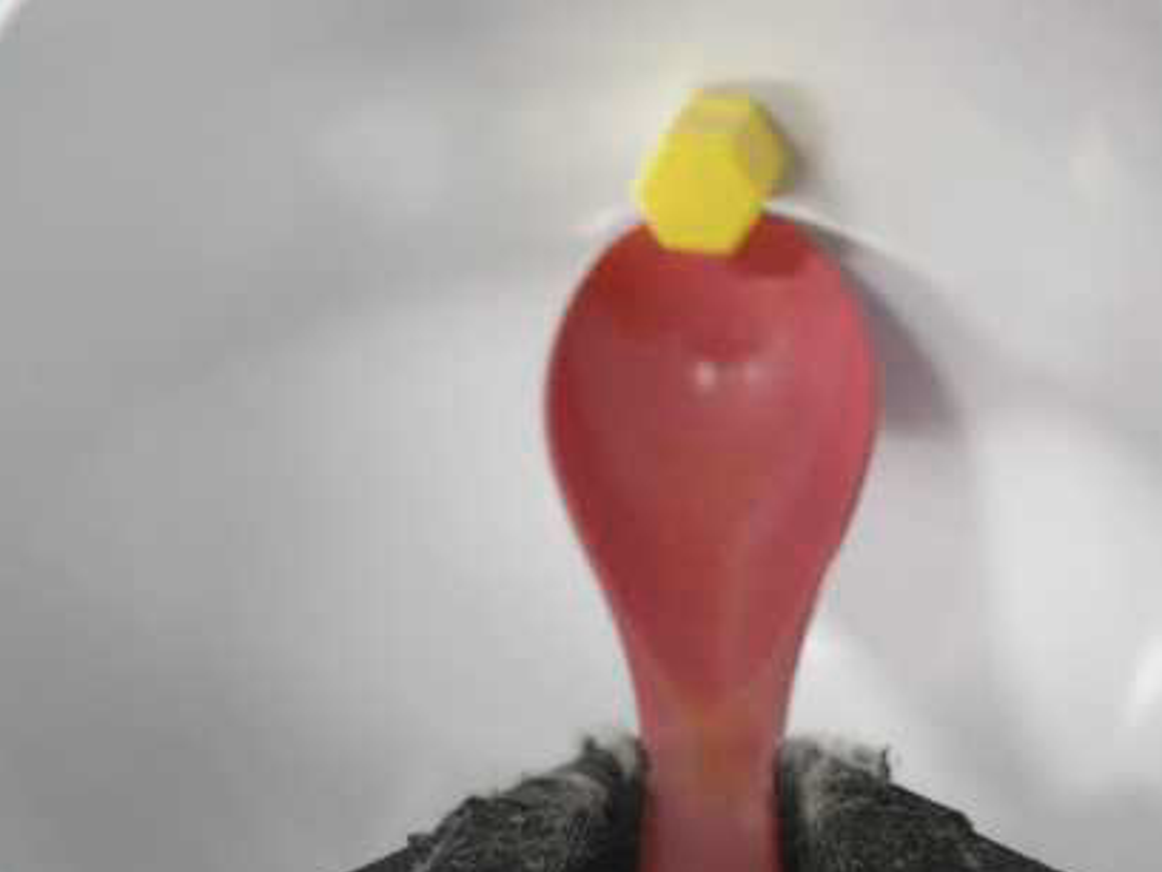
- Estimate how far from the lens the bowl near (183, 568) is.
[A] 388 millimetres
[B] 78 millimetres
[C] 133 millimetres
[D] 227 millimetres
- D
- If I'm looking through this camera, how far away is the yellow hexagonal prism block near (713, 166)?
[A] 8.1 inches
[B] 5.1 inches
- A
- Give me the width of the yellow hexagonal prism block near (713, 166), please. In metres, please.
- 0.014 metres
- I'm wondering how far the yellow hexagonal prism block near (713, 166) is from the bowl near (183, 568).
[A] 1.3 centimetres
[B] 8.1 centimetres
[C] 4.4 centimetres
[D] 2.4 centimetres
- B
